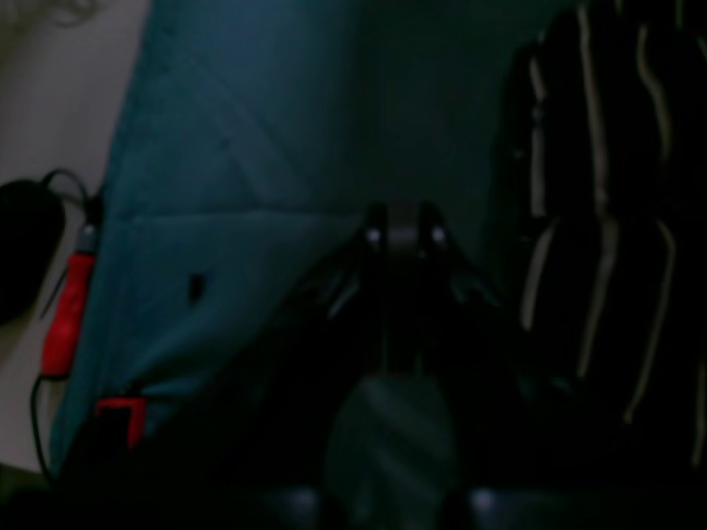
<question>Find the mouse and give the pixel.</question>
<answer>(5, 251)</answer>
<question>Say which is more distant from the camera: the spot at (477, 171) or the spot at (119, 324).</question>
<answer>The spot at (119, 324).</answer>
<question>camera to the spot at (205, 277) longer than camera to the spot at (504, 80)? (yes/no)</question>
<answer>Yes.</answer>
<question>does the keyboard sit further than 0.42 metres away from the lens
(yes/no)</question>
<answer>No keyboard in view.</answer>
